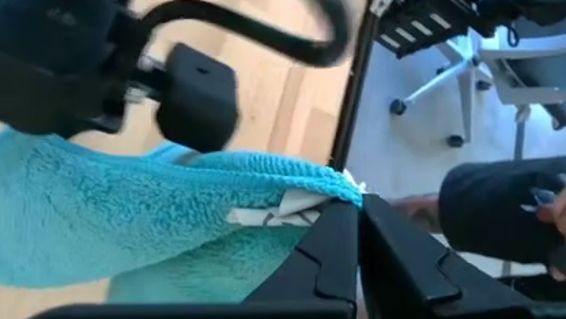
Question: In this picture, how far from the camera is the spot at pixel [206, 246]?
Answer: About 0.141 m.

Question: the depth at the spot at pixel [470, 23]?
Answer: About 0.782 m.

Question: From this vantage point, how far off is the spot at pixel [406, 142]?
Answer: About 1.742 m.

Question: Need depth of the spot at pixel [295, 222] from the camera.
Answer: About 0.119 m.

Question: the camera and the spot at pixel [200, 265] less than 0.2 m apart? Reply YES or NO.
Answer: YES.

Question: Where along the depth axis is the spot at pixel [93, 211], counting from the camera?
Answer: About 0.153 m.

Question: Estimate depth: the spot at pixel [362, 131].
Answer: About 1.629 m.

